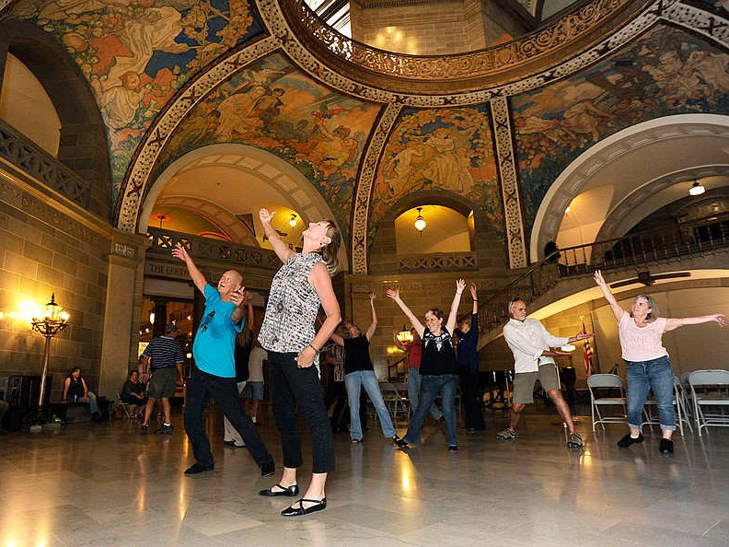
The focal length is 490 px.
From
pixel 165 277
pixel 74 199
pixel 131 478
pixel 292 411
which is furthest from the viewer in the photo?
pixel 165 277

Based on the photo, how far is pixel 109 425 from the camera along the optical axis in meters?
7.63

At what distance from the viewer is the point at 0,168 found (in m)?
6.92

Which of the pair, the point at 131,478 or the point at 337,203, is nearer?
the point at 131,478

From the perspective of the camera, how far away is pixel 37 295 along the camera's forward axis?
25.5 ft

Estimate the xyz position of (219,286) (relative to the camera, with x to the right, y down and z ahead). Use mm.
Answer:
(-1066, 98, 3570)

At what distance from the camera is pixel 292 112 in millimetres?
11848

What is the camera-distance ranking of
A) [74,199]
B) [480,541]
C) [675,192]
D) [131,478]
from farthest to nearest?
[675,192] → [74,199] → [131,478] → [480,541]

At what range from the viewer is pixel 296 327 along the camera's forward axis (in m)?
2.56

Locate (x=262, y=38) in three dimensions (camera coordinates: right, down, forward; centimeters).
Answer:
(-203, -468, 968)

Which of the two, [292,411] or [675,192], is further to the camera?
[675,192]

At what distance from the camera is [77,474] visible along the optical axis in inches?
131

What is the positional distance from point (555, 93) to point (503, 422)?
8.30m

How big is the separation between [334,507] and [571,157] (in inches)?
512

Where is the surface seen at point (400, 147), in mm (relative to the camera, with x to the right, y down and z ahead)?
(1016, -3515, 13595)

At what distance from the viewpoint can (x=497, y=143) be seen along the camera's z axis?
43.4ft

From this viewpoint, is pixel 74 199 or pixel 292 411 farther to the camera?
pixel 74 199

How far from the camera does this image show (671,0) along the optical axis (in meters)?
9.21

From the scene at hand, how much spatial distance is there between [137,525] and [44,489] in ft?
3.94

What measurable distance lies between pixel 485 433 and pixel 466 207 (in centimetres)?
994

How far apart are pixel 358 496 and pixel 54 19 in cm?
920

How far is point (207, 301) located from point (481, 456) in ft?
8.32

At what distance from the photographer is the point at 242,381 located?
20.8 ft
